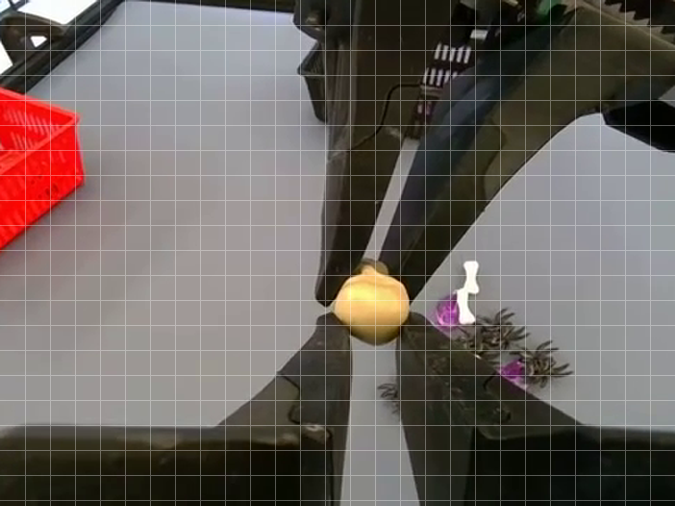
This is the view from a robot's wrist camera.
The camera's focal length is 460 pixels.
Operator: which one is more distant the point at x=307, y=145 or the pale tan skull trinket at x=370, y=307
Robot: point at x=307, y=145
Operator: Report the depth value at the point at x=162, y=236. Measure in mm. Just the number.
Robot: 323
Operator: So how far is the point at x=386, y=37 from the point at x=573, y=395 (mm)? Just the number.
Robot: 238
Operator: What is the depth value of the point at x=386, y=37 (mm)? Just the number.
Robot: 93
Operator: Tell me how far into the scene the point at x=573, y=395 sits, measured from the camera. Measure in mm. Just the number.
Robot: 257
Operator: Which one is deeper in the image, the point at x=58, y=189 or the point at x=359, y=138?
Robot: point at x=58, y=189
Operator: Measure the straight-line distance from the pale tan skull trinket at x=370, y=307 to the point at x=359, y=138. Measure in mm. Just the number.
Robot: 37
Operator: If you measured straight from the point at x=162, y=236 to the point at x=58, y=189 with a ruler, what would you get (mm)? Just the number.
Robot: 93
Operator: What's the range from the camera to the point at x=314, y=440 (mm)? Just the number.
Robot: 48
